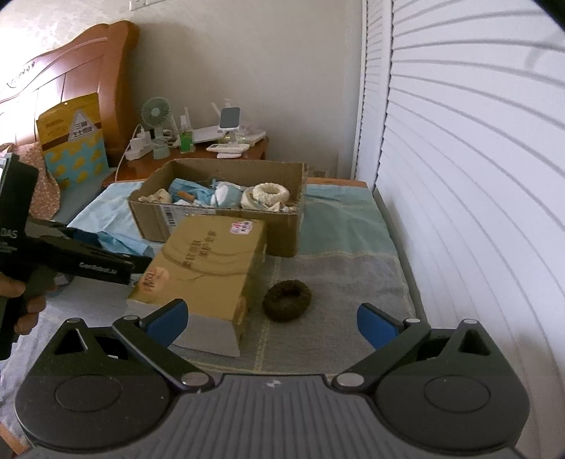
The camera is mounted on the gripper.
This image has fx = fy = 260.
In terms of distance to the camera, which is greater: the spot at pixel (328, 247) or the spot at pixel (426, 286)? Tell me briefly. -> Looks like the spot at pixel (328, 247).
Which has the larger depth value, the spot at pixel (330, 118) or the spot at pixel (218, 359)? Tell me briefly. -> The spot at pixel (330, 118), I'd say.
What distance is the spot at pixel (262, 215) from the camera at? Tell me briefly. -> It's about 274mm away.
Can you tell me whether the spot at pixel (277, 370) or the spot at pixel (95, 371) is closer to the camera? Tell me briefly. -> The spot at pixel (95, 371) is in front.
If you stretched a string from the spot at pixel (330, 118) straight to the spot at pixel (218, 359), how long would it be? Tell me briefly. -> About 910mm.
Estimate, in the real 3D scene, the distance from the spot at pixel (426, 286) to the spot at pixel (328, 247). Tell me briefly. -> It's about 127mm.
